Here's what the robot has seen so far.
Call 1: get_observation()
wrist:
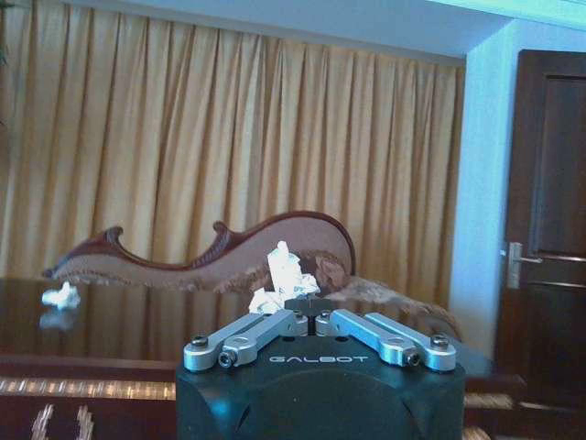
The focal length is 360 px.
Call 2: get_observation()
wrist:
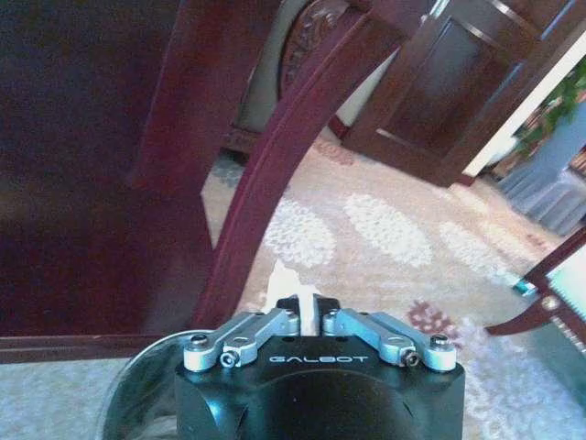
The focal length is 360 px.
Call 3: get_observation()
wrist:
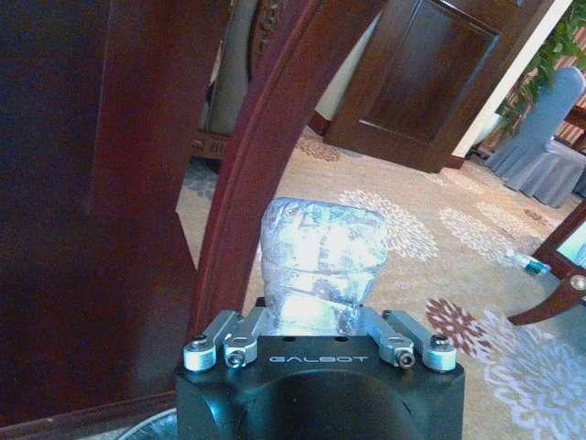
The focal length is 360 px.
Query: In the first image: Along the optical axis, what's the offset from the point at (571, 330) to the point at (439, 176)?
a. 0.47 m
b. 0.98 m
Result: b
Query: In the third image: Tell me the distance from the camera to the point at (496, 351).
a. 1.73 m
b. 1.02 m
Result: b
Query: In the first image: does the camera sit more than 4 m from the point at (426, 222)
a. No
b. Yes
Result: a
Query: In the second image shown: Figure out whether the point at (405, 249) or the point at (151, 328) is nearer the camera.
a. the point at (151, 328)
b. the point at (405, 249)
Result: a
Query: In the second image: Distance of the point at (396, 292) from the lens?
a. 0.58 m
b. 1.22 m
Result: b
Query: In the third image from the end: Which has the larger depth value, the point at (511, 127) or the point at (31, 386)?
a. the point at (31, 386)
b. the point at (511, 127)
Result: b
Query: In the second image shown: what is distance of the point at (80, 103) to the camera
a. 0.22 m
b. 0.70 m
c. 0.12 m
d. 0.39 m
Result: b
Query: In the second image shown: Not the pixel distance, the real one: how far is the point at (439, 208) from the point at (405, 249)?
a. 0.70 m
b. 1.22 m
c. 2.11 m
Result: a
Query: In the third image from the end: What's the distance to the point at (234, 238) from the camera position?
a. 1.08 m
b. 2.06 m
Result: b
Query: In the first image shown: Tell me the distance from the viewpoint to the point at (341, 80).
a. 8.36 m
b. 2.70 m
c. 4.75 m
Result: b
